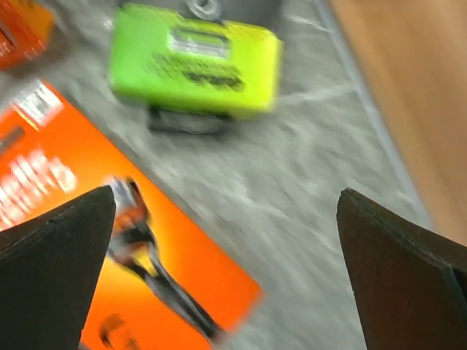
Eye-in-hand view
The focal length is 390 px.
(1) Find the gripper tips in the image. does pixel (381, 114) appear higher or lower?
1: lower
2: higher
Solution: 2
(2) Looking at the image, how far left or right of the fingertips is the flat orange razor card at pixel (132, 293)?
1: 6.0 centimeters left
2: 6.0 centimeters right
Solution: 1
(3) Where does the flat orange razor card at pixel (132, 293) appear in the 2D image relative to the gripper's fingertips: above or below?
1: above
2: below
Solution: 2
